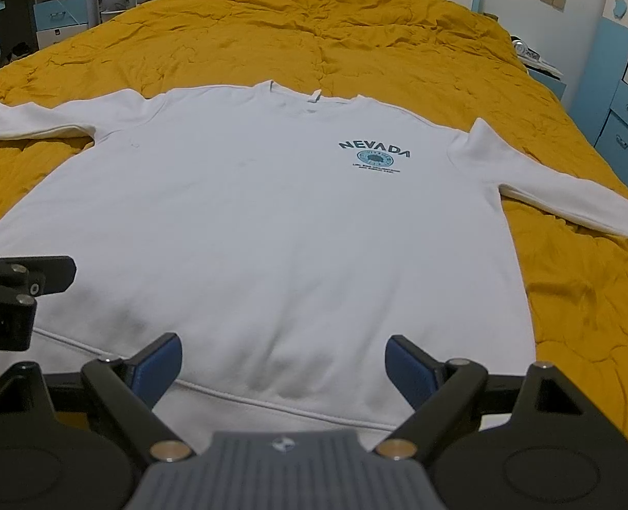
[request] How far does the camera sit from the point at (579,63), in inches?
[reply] 66.8
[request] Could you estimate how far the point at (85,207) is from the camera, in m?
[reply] 0.322
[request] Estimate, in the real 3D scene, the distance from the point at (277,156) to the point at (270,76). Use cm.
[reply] 33.0
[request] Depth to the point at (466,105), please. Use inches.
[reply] 26.0
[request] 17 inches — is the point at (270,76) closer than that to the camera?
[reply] Nope
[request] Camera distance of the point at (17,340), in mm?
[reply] 98
